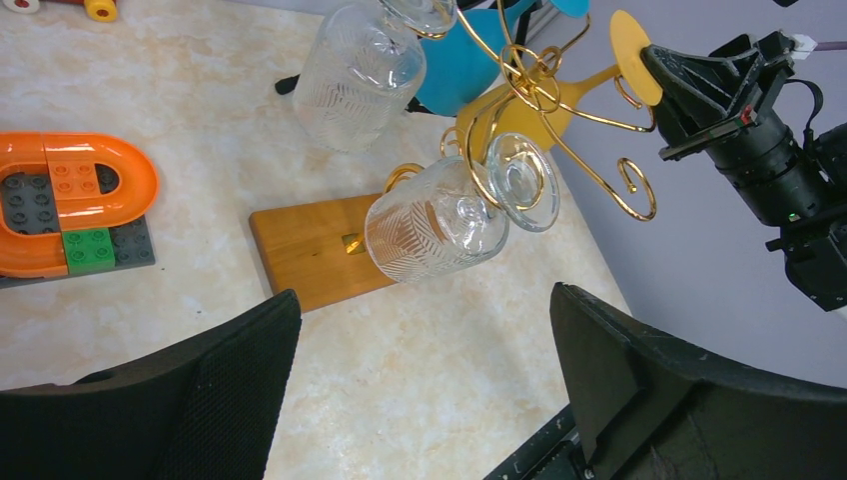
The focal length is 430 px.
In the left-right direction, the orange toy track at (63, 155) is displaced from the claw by 32.3 cm left.
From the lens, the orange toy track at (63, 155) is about 37.4 cm away.
